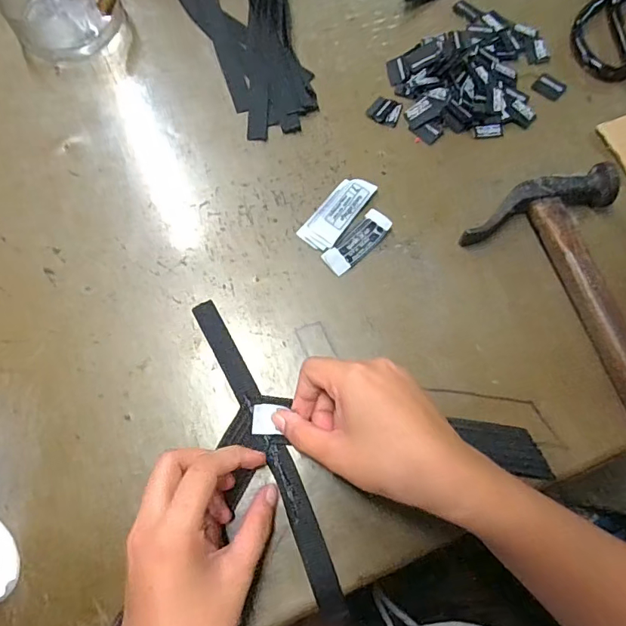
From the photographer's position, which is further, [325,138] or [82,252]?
[325,138]

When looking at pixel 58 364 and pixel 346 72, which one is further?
pixel 346 72

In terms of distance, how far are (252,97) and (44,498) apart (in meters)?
0.35

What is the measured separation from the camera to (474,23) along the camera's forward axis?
43.3 cm

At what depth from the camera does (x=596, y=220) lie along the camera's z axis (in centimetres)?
36.1

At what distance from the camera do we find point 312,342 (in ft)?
1.11

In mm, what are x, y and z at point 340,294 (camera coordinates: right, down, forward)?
(20, -14, 352)

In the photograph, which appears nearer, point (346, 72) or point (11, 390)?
point (11, 390)

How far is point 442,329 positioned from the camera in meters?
0.34

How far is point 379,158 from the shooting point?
1.278ft

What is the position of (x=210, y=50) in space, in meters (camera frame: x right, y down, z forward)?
(-0.094, -0.238, 0.421)

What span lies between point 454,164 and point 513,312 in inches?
5.28

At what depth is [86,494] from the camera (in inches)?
12.00

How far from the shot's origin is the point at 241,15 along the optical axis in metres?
0.43

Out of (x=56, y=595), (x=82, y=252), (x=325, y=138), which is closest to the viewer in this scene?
(x=56, y=595)

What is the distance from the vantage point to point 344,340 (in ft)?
1.12

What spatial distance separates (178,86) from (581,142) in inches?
13.78

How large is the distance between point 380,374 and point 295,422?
0.07 meters

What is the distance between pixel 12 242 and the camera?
35.8 cm

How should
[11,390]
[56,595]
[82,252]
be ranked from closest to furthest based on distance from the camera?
[56,595] → [11,390] → [82,252]

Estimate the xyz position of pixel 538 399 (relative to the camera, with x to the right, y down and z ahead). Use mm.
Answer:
(159, 61, 331)

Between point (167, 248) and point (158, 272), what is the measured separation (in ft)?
0.07

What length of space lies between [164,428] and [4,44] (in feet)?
1.24
